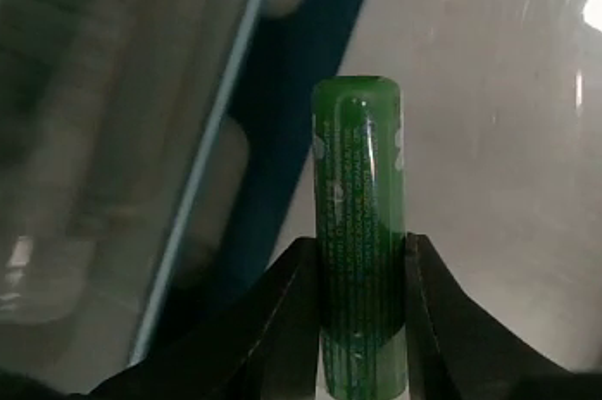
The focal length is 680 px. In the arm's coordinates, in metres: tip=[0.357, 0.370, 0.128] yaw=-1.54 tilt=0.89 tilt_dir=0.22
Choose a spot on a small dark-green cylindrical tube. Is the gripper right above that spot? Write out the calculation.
Small dark-green cylindrical tube: at (357, 159)
Going straight down, the gripper lands at: (364, 251)
Error right in the image ≈ 0.004 m
Error up in the image ≈ 0.021 m
Image right, in the arm's axes = (cos(yaw), sin(yaw)) = (cos(-1.54), sin(-1.54)) = (0.031, -1.000)
Image up, in the arm's axes = (-sin(yaw), cos(yaw)) = (1.000, 0.031)
Move = error right * image right + error up * image up = 0.004 * (0.031, -1.000) + 0.021 * (1.000, 0.031) = (0.021, -0.003) m
Target = tip + move = (0.357, 0.370) + (0.021, -0.003) = (0.378, 0.367) m
Length of the move = sqrt(0.021^2 + (-0.003)^2) = 0.021 m
Lined up (within 0.02 m)? 0.021 >= 0.02, so no
